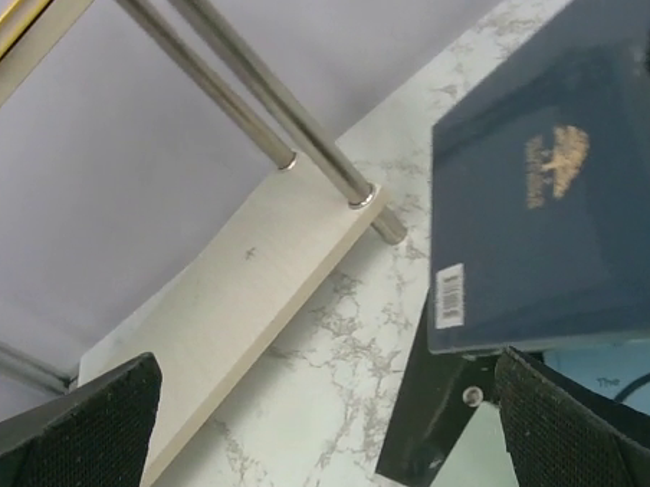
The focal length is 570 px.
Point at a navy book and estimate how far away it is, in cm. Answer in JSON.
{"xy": [609, 204], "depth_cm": 21.3}
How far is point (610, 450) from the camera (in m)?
0.087
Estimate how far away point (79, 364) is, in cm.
89.1
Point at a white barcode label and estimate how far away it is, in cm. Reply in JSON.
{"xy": [449, 279], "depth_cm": 32.6}
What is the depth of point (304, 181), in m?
0.616
